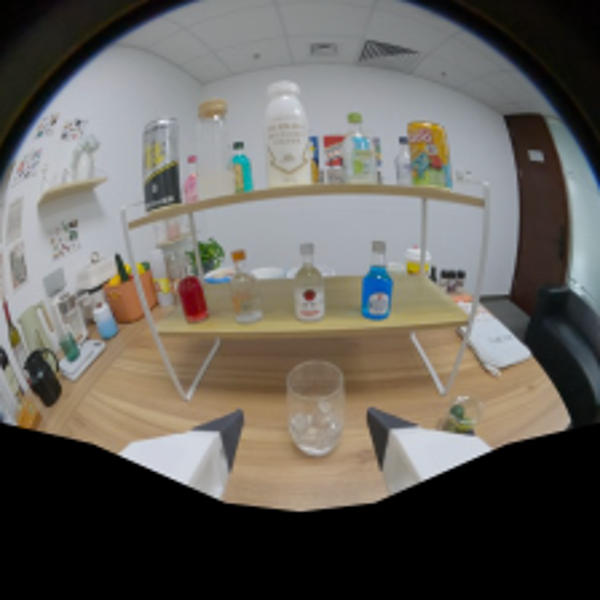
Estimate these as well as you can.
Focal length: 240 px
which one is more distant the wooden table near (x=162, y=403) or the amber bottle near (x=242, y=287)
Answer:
wooden table
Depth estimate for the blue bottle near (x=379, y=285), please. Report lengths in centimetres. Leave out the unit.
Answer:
27.7
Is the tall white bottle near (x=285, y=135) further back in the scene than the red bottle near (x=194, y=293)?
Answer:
no
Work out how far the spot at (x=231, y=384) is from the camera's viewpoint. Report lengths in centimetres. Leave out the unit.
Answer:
42.3
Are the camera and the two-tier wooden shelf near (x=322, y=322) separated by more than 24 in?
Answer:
no
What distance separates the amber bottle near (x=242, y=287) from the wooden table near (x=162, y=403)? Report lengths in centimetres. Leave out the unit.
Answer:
30.1
